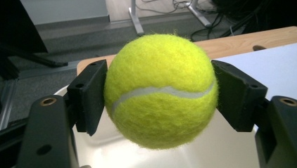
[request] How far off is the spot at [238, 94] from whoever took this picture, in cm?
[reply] 8.0 cm
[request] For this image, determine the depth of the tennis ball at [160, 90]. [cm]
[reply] 7.2 cm
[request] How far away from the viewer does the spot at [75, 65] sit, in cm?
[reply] 126.8 cm
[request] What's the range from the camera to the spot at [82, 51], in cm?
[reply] 136.7 cm
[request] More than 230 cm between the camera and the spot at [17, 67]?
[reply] No
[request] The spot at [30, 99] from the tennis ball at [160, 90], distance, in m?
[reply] 1.278 m
